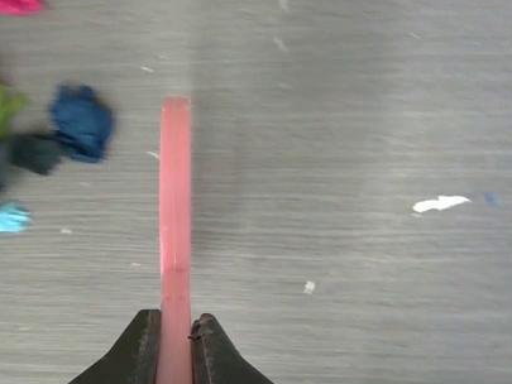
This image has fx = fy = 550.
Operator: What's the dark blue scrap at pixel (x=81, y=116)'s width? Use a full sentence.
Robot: Width-wise, the dark blue scrap at pixel (x=81, y=116) comes in at 3.5 centimetres.
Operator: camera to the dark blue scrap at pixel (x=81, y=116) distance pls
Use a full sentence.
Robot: The dark blue scrap at pixel (x=81, y=116) sits 31.9 centimetres from the camera.
